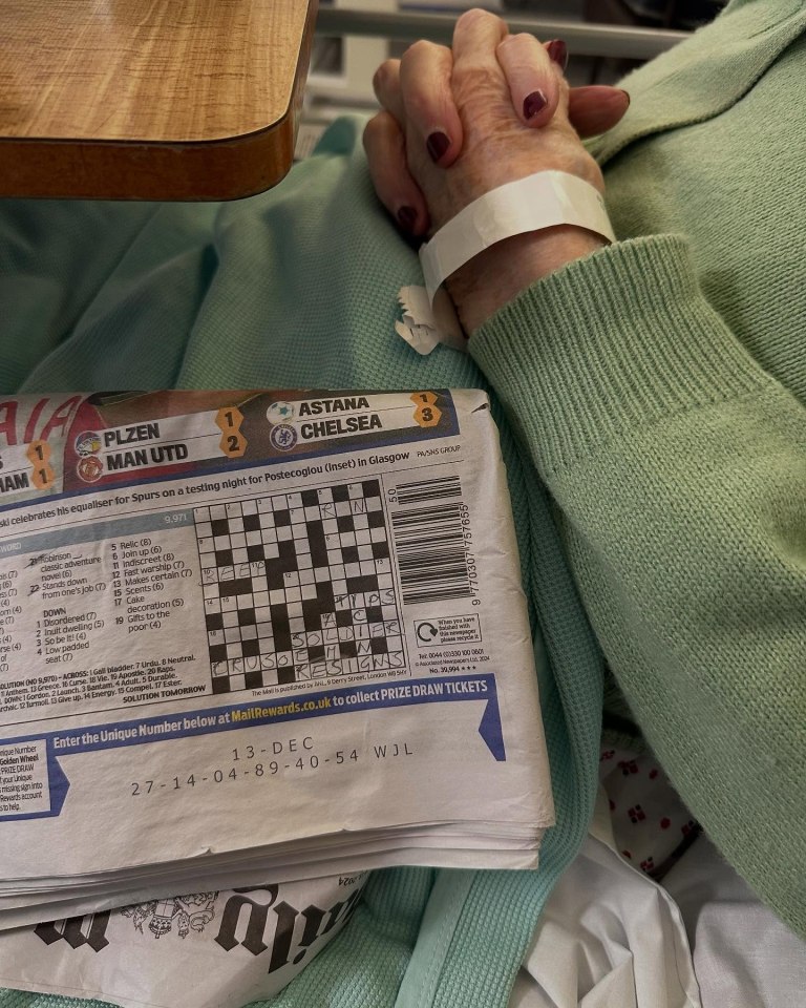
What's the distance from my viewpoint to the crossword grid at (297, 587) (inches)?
13.6 inches.
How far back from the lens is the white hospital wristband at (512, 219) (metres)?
0.362 metres.
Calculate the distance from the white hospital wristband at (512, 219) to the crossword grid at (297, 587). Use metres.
0.137 metres.
